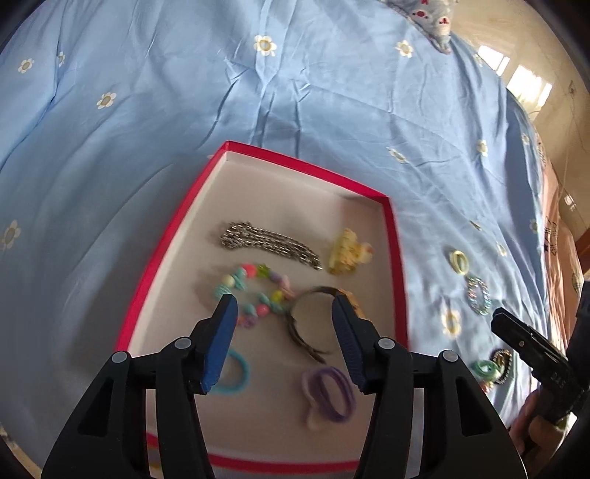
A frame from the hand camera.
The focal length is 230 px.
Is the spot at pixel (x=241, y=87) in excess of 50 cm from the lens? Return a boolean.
False
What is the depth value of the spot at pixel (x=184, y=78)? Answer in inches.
About 12.0 in.
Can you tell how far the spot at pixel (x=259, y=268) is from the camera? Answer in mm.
Approximately 190 mm.
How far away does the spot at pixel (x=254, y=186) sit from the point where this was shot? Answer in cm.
Roughly 24.1 cm.
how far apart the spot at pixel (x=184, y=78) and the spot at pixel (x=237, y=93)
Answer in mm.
110 mm
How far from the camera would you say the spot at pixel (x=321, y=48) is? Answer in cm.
Roughly 32.2 cm.
